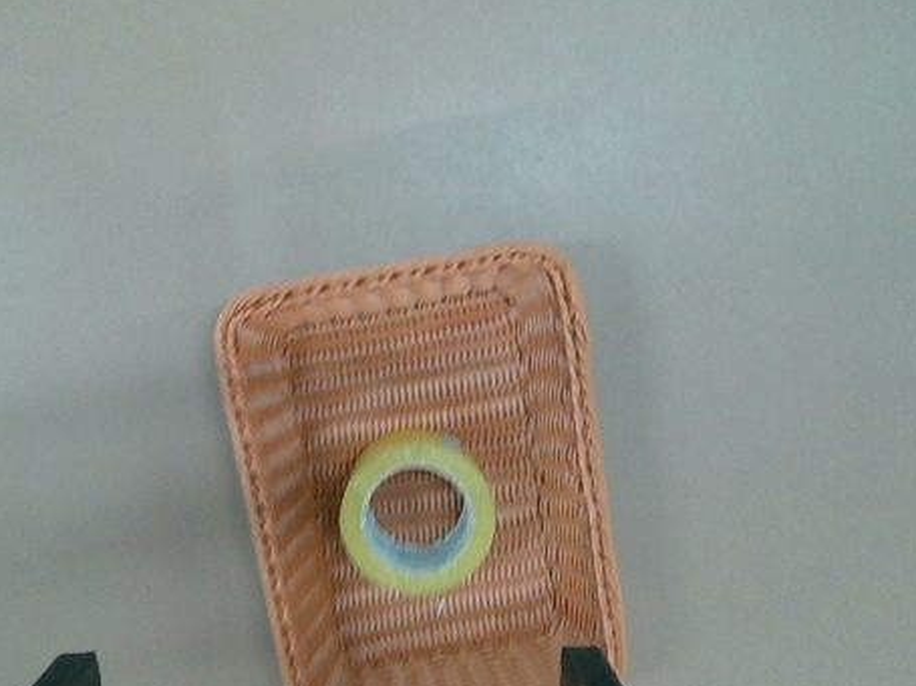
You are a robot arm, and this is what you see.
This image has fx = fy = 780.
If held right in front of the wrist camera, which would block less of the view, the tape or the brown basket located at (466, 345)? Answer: the tape
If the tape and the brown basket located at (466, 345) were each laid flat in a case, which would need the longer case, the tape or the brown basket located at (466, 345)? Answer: the brown basket
